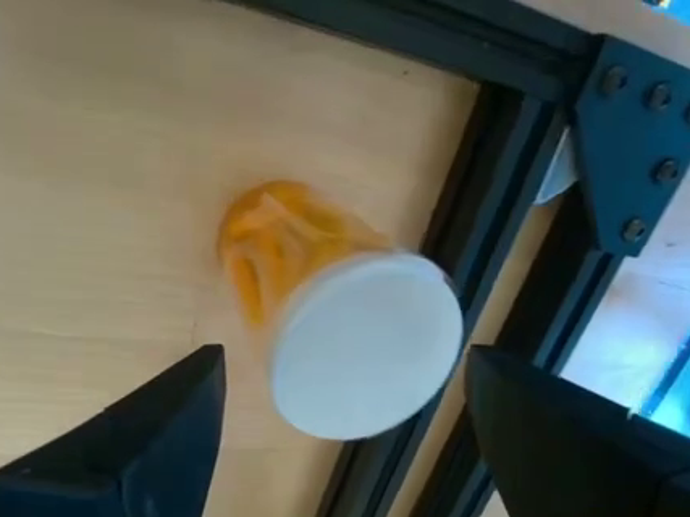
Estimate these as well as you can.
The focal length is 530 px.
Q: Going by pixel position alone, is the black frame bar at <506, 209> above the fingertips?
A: Yep.
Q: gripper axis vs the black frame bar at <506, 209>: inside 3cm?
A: nope
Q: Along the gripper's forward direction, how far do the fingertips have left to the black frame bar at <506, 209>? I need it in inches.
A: Something like 2.7in.
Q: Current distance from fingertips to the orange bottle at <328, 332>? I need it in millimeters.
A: I estimate 13mm.
